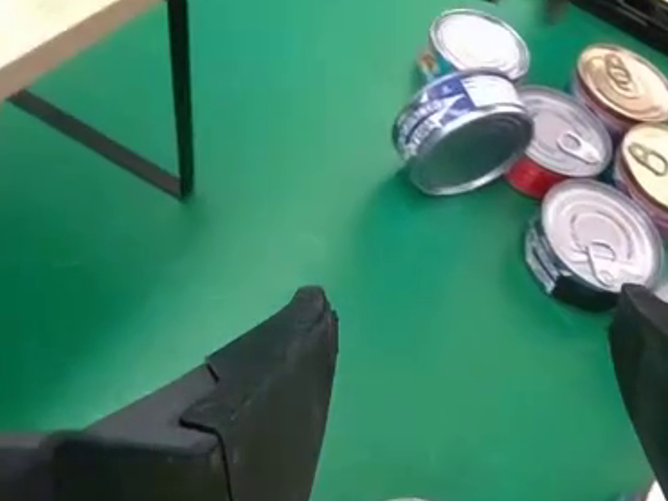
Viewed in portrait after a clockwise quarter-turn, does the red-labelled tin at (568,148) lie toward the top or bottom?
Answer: Bottom.
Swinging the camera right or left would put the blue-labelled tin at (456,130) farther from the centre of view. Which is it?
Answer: Left.
